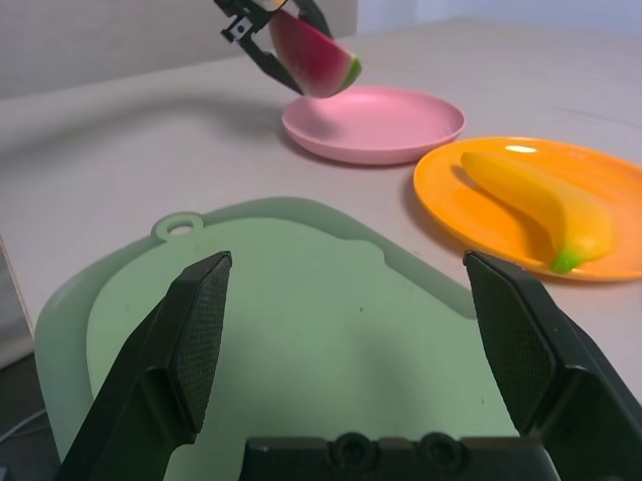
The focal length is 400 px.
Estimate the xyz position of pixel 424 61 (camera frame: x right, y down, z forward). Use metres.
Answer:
(0.175, -0.304, 0.676)

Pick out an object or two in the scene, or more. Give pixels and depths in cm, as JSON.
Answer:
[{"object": "pink plate", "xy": [376, 125], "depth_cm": 44.7}]

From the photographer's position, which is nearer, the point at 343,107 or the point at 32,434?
the point at 343,107

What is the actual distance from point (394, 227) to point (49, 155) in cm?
36.0

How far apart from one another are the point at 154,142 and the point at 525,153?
0.374 meters

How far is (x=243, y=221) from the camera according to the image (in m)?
0.297

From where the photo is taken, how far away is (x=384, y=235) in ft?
0.949

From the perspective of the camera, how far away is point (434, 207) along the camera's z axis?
0.993 feet

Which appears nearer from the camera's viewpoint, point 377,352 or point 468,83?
point 377,352

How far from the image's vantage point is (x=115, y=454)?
0.065 meters

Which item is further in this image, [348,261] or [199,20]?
[199,20]

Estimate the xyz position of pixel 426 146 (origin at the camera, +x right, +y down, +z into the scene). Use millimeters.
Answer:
(94, -84, 357)

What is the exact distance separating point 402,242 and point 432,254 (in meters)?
0.023

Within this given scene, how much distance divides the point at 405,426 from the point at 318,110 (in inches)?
15.00

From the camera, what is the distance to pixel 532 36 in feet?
2.722

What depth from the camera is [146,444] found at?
0.247ft

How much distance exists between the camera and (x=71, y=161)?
0.393 m

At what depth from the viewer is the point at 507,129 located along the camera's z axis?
442 mm
